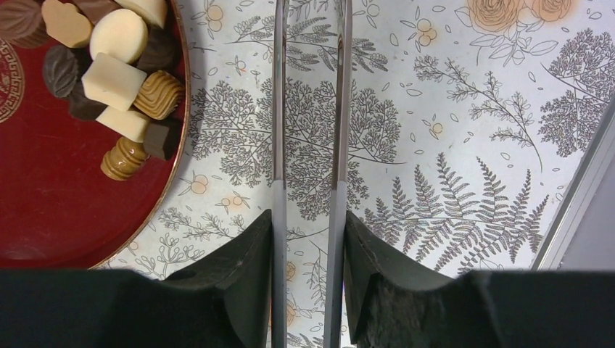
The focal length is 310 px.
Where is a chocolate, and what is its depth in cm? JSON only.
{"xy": [159, 56], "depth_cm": 18.9}
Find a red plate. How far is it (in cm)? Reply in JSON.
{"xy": [73, 213], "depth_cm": 22.8}
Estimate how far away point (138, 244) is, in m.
0.240
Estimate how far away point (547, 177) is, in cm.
24.4
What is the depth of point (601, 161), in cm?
24.4
